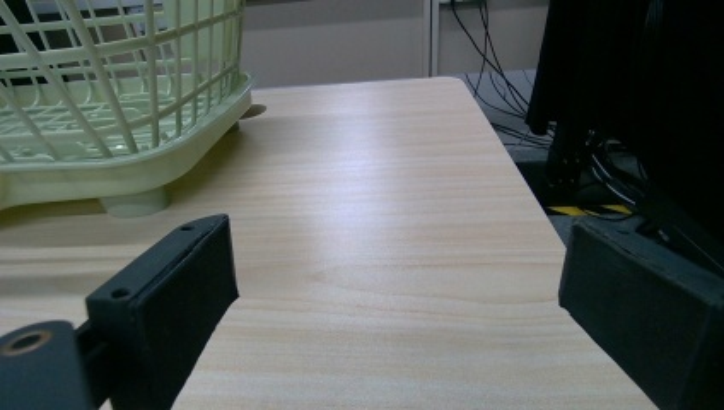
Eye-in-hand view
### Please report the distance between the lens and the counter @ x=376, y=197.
25.2 cm

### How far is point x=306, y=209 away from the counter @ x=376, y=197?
4.8 cm

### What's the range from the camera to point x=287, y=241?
22.0 cm

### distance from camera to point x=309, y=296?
18.3 cm

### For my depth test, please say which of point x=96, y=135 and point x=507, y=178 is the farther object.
point x=507, y=178

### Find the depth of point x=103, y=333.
6.1 cm

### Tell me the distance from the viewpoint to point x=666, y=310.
6.4 cm

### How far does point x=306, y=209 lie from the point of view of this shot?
24.7 cm

